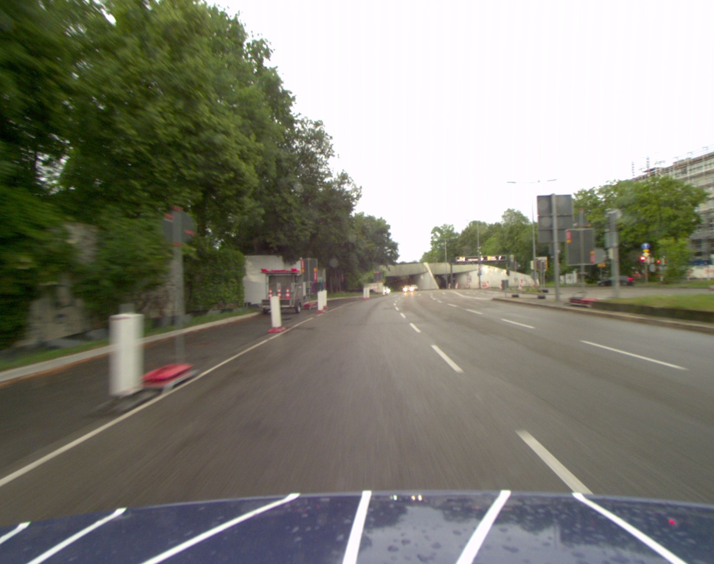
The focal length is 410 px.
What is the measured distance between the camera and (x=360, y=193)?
4053cm

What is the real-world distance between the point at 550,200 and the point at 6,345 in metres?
23.9

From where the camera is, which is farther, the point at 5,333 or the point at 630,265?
the point at 630,265

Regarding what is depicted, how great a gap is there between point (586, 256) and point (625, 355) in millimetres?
10696

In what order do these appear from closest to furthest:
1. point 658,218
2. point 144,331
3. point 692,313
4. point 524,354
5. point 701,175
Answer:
1. point 524,354
2. point 692,313
3. point 144,331
4. point 658,218
5. point 701,175

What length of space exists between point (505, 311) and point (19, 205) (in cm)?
2000

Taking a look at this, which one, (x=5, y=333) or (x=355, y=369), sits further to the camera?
(x=5, y=333)

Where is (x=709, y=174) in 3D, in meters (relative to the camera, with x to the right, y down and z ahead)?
(54.70, -16.61, 62.01)

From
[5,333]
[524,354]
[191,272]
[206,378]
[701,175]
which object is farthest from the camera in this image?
[701,175]

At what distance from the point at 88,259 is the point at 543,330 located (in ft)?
48.8

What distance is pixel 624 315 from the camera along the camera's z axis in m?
14.5

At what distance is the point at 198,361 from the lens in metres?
9.75

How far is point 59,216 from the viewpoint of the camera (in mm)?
14588

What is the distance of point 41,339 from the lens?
472 inches

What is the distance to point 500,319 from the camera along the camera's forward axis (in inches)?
691

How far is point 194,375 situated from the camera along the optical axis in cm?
820

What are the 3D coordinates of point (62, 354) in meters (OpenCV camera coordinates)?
(-7.61, 1.87, 10.85)

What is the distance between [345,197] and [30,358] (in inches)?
1246

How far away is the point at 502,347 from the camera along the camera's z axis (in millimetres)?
10435

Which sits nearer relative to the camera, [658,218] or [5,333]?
[5,333]

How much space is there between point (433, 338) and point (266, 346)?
5051 mm

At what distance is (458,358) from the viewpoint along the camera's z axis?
9331 millimetres

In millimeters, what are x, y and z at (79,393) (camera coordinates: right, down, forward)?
(-4728, 1905, 7137)
